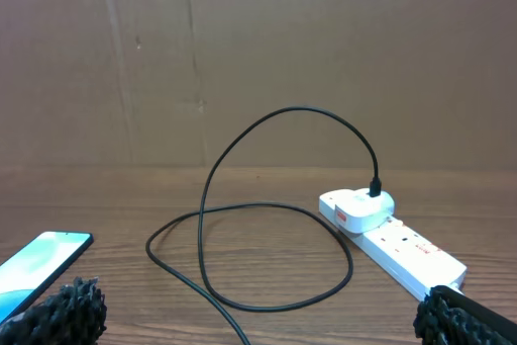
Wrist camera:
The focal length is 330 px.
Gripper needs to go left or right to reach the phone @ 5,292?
left
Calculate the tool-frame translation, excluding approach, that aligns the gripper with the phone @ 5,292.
Left 27.6 cm, then down 17.6 cm
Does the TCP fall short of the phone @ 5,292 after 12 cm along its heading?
Yep
